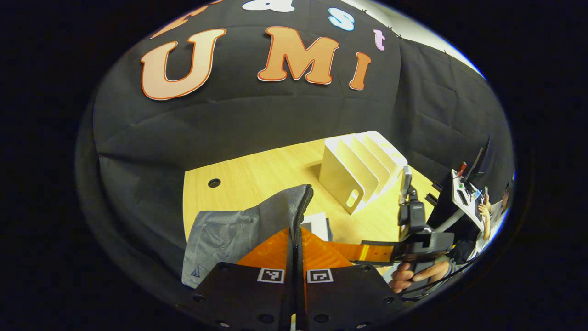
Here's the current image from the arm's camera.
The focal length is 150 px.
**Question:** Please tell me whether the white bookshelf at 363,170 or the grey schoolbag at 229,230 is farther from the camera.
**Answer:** white bookshelf

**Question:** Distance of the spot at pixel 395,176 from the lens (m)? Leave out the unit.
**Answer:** 0.492

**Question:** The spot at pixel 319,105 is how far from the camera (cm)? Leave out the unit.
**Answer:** 70.8

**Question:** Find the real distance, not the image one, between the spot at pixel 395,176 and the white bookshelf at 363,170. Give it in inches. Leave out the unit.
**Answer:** 7.1

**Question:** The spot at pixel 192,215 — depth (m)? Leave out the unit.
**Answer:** 0.417

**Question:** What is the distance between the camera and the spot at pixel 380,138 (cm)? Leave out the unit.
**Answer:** 55.6

